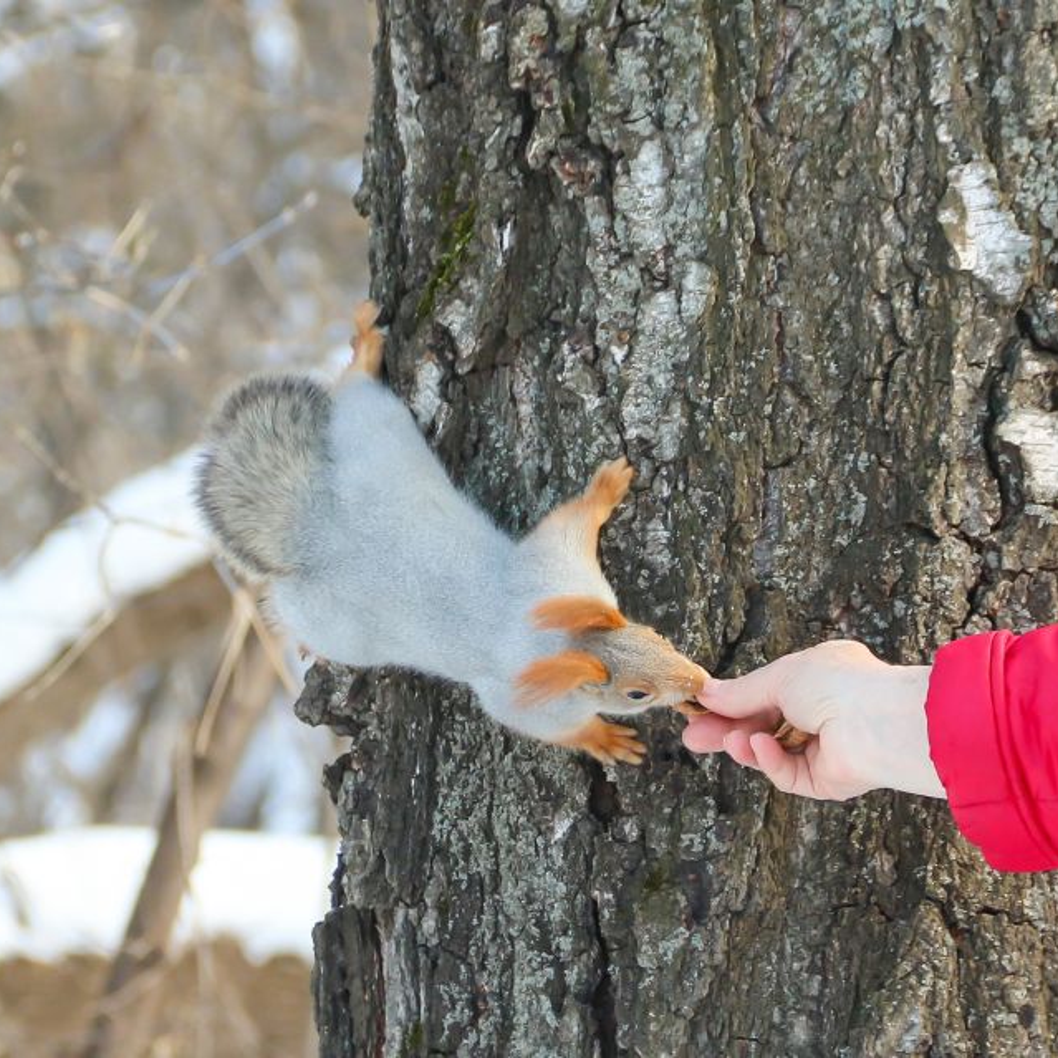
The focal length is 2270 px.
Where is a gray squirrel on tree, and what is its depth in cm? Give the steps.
Pixel: (426, 560)
Edge pixels: (212, 421), (699, 709)
Span in the image = sqrt((699 - 212)^2 + (709 - 421)^2) = 566 px
Real span ≈ 26.0 cm
Depth = focal length * real span / span in the image = 2270 * 26.0 / 566 = 104.3 cm
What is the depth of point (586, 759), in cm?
102.4
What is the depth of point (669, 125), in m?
0.985
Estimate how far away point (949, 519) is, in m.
0.978
